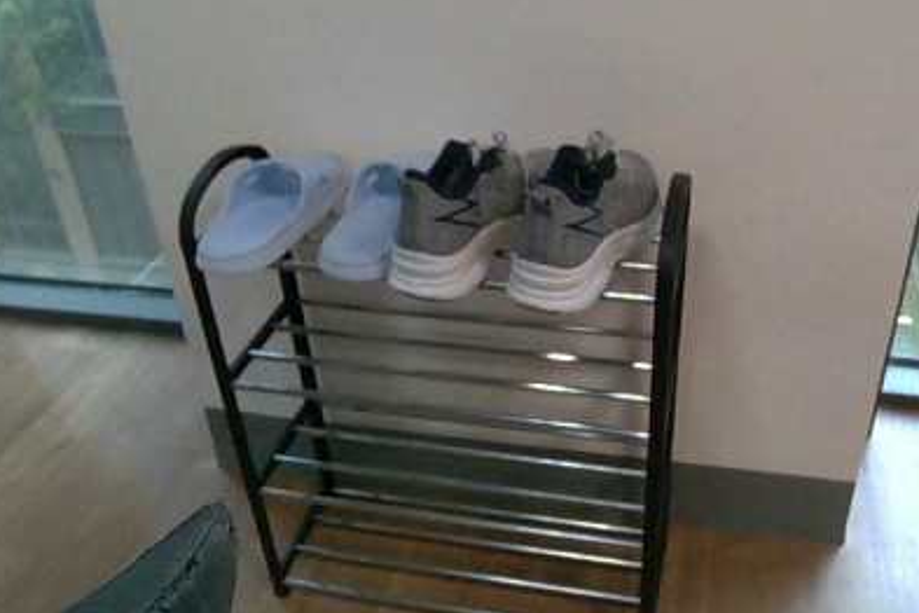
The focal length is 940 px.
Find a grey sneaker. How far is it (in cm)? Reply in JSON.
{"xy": [590, 207], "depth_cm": 84.6}
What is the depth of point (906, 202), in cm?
92.7
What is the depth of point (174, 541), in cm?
9.1
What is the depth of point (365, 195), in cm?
92.8
